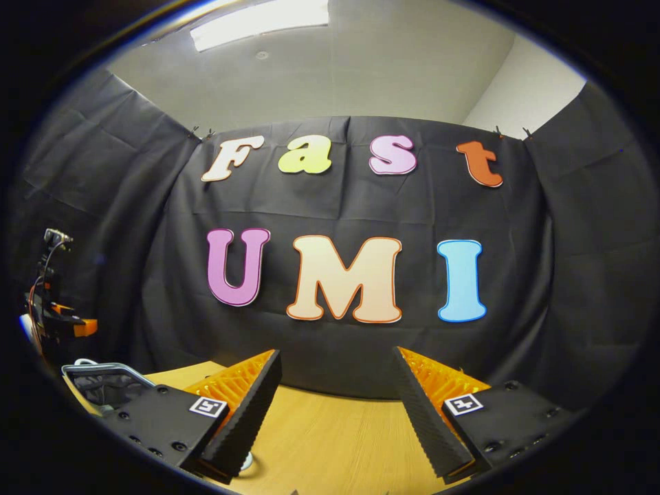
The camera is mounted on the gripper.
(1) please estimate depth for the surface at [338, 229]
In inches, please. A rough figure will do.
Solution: 28 in
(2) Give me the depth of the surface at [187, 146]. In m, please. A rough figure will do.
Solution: 0.98 m
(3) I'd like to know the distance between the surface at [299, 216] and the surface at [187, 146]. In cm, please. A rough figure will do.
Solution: 97 cm
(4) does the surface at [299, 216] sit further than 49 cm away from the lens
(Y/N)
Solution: Y
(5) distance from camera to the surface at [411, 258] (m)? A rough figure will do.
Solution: 0.65 m
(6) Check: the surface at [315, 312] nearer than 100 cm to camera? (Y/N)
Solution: Y
